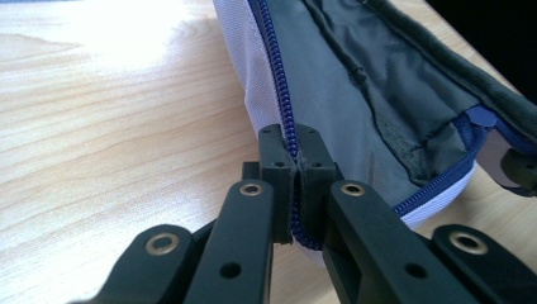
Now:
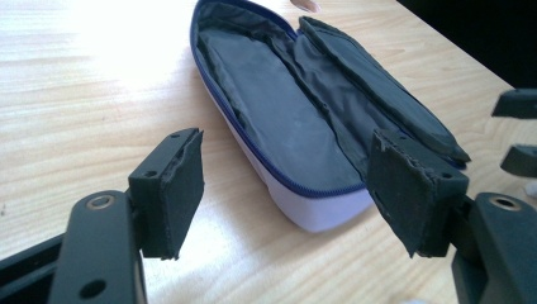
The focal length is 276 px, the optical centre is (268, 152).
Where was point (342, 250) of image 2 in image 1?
out of view
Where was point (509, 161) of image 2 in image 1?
moved
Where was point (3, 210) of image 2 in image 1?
out of view
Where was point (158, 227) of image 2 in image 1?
on the gripper
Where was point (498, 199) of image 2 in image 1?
on the gripper
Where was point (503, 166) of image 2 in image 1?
moved
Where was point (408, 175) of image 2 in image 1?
on the gripper
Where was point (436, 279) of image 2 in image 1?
out of view
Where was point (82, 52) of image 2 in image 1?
out of view
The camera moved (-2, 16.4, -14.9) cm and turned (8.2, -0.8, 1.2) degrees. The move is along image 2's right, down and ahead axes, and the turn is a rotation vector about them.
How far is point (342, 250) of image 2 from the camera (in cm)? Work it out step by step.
In image 1: out of view, so can't triangulate
Depth by eye ≈ 18.5 cm
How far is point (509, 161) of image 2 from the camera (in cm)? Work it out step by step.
In image 1: it moved, so can't triangulate
Depth by eye ≈ 19.0 cm
